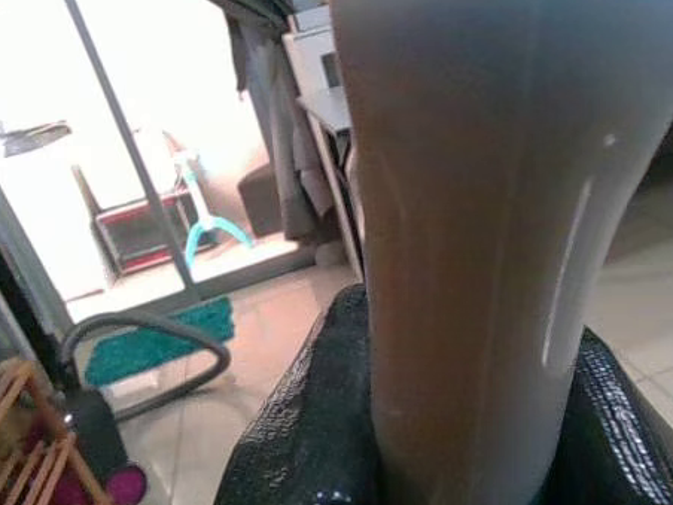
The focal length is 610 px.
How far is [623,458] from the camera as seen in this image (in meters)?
0.057

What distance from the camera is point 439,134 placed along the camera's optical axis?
0.052 meters

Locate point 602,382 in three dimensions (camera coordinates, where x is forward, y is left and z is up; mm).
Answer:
(65, -29, -14)

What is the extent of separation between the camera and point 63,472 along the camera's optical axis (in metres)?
1.225

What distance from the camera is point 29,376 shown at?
117.0 cm

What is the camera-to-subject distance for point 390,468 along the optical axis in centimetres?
6.2

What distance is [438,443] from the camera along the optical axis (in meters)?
0.056

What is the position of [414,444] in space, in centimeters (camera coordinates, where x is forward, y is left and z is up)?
(5.8, -0.7, -1.8)

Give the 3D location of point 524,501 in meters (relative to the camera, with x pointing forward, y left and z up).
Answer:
(0.061, -0.019, -0.026)

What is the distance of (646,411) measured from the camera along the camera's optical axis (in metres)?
0.064

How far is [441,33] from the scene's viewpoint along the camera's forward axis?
0.156ft

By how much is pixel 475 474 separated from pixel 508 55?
38mm

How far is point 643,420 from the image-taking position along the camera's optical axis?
0.200 ft
